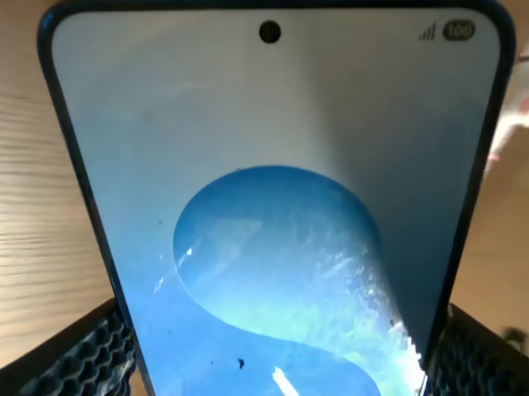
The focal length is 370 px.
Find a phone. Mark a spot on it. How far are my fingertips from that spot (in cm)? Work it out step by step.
Where the fingertips would meet: at (283, 322), depth ≈ 9.5 cm
Phone: at (278, 118), depth ≈ 6.5 cm
Forward = object depth - fingertip depth = 6.5 - 9.5 = -3.0 cm
Right of the fingertips ≈ -0.1 cm
Down from the fingertips ≈ -4.7 cm
Distance = √(forward² + right² + down²) = √((-3.0)² + (-0.1)² + (-4.7)²) = 5.6 cm
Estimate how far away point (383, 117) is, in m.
0.065
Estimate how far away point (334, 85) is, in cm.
6.3
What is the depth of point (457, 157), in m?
0.068
